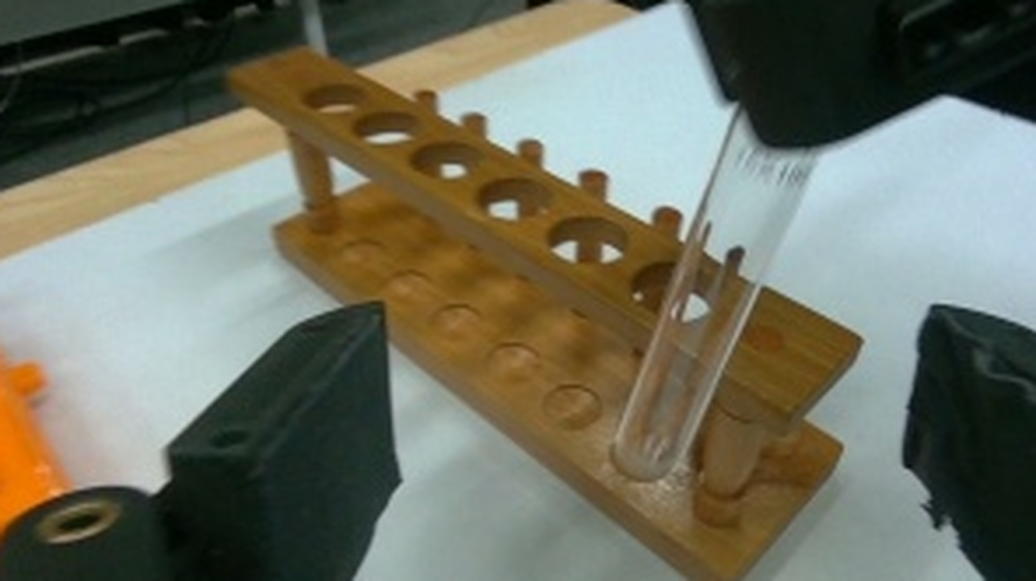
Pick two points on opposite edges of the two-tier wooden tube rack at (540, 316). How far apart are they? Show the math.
True span ~ 24.8 cm
Edges: (270, 57), (812, 489)
Apparent span = sqrt((812 - 270)**2 + (489 - 57)**2) = 693 px
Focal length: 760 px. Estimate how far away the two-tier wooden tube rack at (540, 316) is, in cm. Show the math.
Distance = focal length * true span / apparent span = 760 * 24.8 / 693 = 27.2 cm
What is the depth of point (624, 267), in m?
0.20
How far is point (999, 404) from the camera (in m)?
0.08
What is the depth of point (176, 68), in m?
1.86
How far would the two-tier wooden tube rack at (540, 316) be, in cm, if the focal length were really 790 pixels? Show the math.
Distance = focal length * true span / apparent span = 790 * 24.8 / 693 = 28.3 cm
